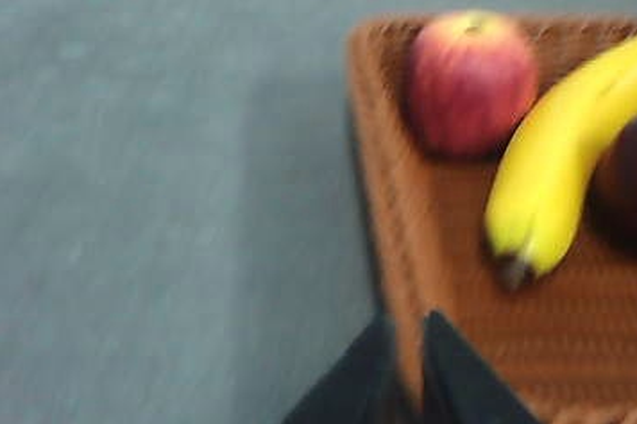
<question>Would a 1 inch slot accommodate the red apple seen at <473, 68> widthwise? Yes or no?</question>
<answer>no</answer>
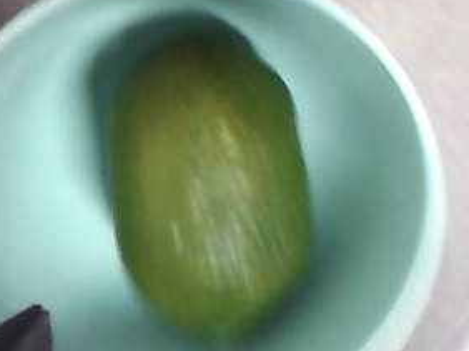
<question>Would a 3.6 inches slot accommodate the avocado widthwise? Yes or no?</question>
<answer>yes</answer>
